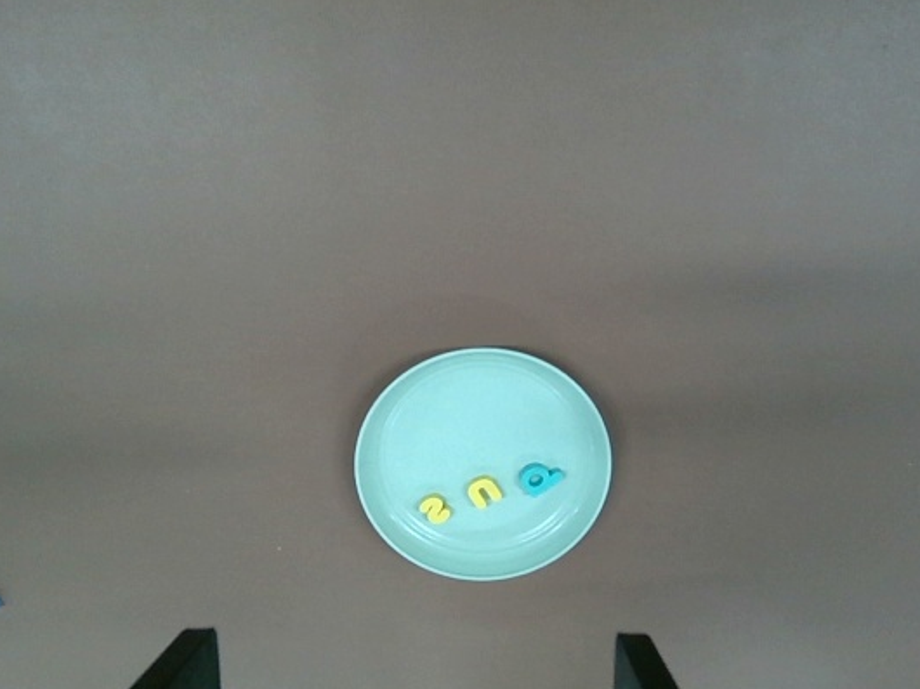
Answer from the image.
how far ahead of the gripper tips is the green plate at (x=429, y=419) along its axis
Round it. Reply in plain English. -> To be level with the green plate at (x=429, y=419), the gripper must still advance 37 centimeters.
